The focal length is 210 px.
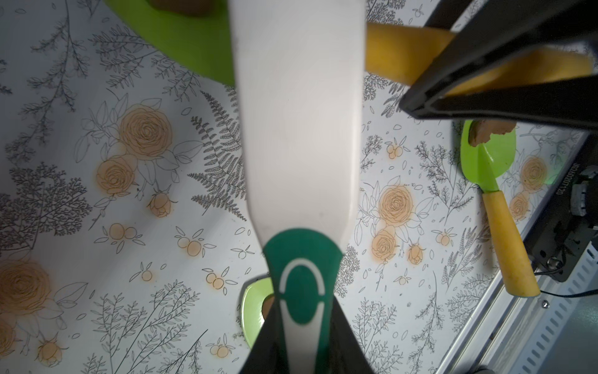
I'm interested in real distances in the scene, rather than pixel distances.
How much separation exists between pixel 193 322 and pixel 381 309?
0.18 meters

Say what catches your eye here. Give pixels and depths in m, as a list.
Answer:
- brush [297,113]: 0.049 m

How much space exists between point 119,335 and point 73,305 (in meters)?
0.04

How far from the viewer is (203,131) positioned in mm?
180

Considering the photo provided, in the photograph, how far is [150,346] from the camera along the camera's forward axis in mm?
183

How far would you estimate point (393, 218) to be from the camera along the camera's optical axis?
21.8cm

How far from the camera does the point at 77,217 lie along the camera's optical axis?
16.7 cm

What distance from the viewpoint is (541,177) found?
0.825ft

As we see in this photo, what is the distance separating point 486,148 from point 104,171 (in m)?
0.37

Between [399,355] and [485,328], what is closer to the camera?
[399,355]

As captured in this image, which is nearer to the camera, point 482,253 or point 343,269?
point 343,269

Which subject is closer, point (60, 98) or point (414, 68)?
point (414, 68)

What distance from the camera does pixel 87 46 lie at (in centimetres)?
16.1

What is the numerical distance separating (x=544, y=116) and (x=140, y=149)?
0.799ft

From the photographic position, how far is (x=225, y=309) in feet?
0.63

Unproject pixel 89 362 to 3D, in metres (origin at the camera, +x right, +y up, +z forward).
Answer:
(-0.177, -0.138, 0.175)

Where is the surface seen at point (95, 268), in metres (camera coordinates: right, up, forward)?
(-0.170, -0.064, 0.171)

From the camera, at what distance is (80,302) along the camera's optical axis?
0.17 meters
